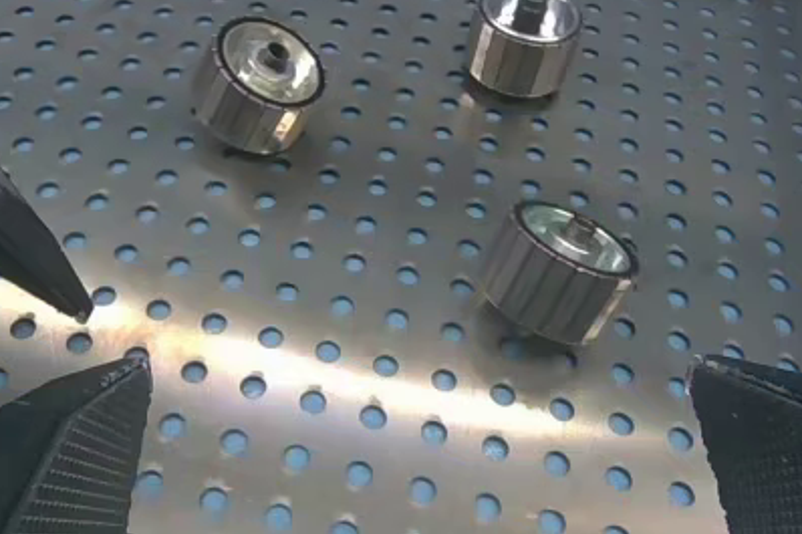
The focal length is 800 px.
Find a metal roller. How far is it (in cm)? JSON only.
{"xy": [557, 271], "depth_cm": 20.0}
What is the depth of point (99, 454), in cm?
8.3
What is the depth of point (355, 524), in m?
0.19
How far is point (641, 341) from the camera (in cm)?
22.8
